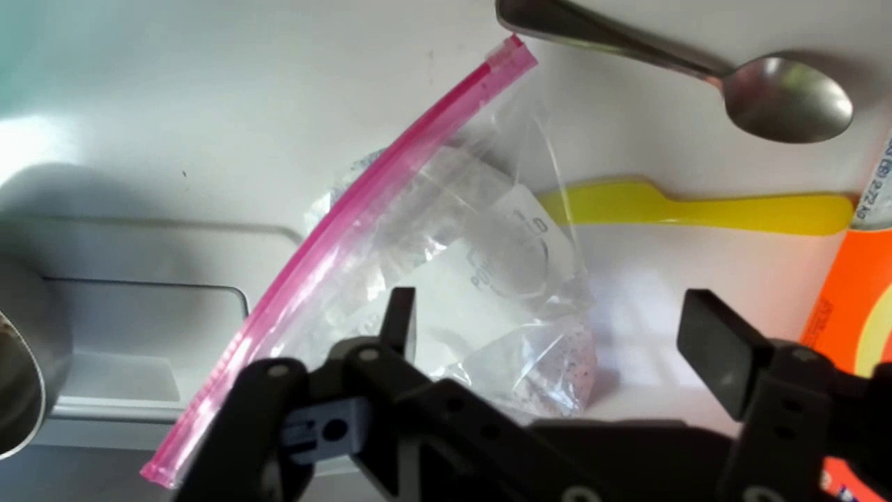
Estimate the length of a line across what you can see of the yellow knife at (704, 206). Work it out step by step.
Real size ≈ 14.5 cm
Edge pixels: (568, 200), (851, 214)
Size in the image = √((851 - 568)² + (214 - 200)²) = 283 px
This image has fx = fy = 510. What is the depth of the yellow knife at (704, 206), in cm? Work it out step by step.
Distance from the camera = focal length × real size / size in the image = 510 × 14.5 / 283 = 26.1 cm
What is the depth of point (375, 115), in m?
0.251
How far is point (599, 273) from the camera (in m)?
0.287
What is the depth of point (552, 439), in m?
0.089
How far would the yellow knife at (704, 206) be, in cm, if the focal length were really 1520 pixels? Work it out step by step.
Distance from the camera = focal length × real size / size in the image = 1520 × 14.5 / 283 = 77.9 cm
